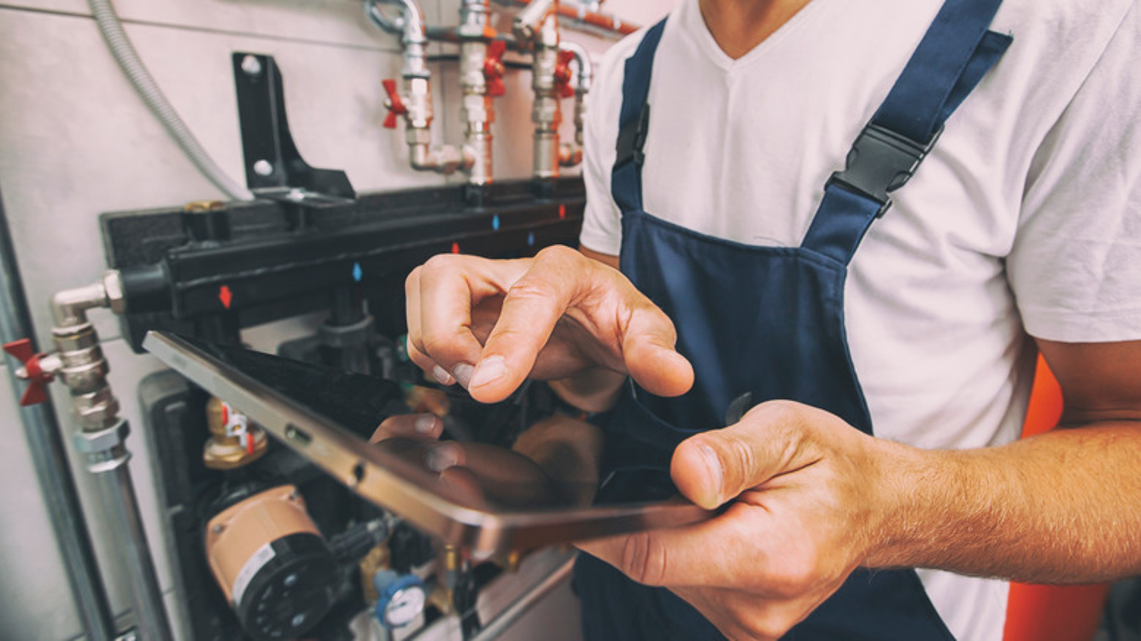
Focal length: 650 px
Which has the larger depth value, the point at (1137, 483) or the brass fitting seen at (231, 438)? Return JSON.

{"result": "brass fitting seen at (231, 438)"}

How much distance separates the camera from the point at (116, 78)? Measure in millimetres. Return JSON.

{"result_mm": 478}

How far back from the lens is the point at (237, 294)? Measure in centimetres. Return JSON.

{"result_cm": 48.3}

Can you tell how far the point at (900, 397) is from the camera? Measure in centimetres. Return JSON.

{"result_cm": 43.3}

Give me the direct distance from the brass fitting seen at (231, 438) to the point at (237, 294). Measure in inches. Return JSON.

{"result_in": 5.0}

